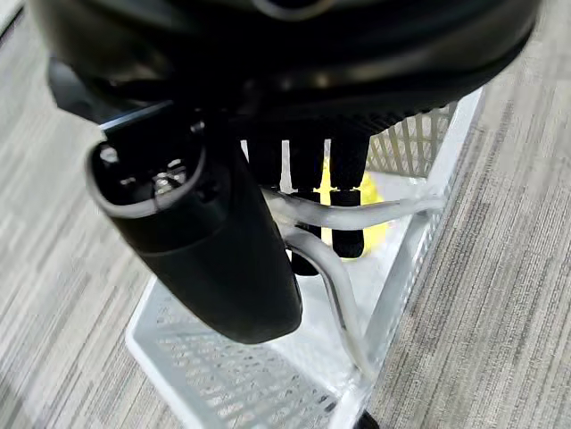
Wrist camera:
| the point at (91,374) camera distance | 31.5 in |
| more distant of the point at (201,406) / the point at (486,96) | the point at (486,96) |
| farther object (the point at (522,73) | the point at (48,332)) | the point at (48,332) |
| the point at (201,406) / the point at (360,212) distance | 10.0 in |
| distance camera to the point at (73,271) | 38.1 in |
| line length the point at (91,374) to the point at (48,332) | 10.6 in |
